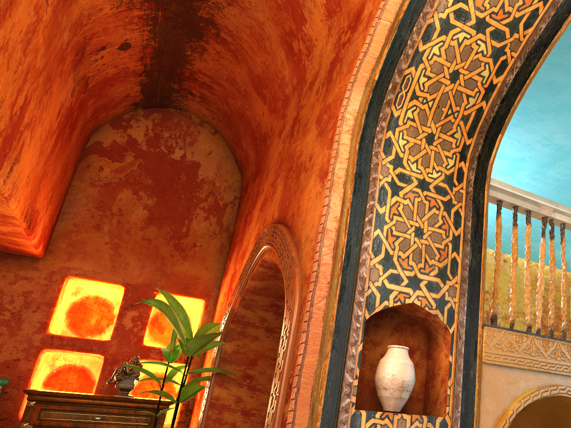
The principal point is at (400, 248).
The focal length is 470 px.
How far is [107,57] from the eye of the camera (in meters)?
5.16

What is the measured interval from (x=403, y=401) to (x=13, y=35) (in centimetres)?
346

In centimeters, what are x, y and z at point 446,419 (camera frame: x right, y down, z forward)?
(30, 106, 292)

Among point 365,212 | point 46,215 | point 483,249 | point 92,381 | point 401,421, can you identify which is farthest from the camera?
point 92,381

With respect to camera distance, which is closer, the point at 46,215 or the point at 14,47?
the point at 14,47

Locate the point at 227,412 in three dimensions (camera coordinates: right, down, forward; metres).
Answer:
(-1.85, 1.80, 5.19)

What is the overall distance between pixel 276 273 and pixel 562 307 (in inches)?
109

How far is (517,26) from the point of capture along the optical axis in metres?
3.15

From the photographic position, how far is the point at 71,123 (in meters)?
5.18

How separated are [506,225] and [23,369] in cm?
678

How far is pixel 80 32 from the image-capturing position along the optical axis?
4424mm

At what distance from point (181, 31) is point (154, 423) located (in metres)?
4.30

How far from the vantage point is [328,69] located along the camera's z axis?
4.03 m

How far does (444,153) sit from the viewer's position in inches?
134

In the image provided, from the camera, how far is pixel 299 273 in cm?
329

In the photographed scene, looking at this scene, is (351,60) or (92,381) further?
(92,381)

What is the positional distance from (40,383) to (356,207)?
221 inches

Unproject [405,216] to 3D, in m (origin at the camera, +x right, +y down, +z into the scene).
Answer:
(0.03, -0.21, 3.12)

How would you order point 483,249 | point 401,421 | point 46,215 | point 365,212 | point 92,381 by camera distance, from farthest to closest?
1. point 92,381
2. point 46,215
3. point 483,249
4. point 365,212
5. point 401,421

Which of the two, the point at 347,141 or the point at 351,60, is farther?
the point at 351,60

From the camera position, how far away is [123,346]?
592cm

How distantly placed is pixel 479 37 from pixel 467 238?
135cm

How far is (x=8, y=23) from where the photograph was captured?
9.70 feet
